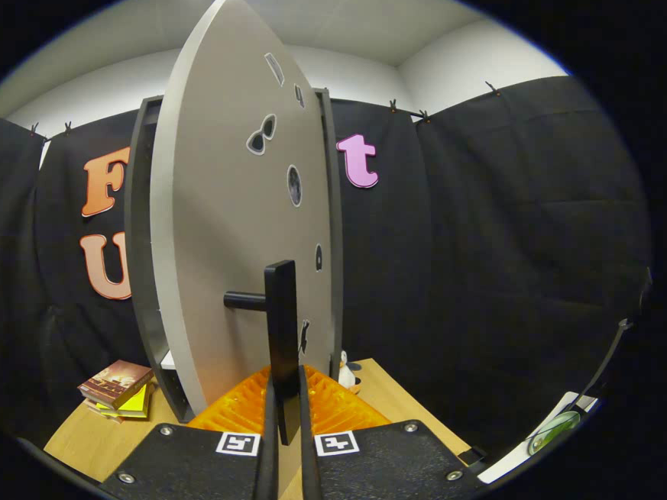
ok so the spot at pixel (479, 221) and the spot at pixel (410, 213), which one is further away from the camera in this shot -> the spot at pixel (410, 213)
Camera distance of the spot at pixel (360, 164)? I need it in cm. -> 110.0 cm
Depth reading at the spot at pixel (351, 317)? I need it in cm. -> 109.7 cm
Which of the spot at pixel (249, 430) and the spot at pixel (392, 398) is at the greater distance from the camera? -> the spot at pixel (392, 398)
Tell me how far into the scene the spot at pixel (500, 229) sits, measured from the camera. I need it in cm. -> 93.6 cm
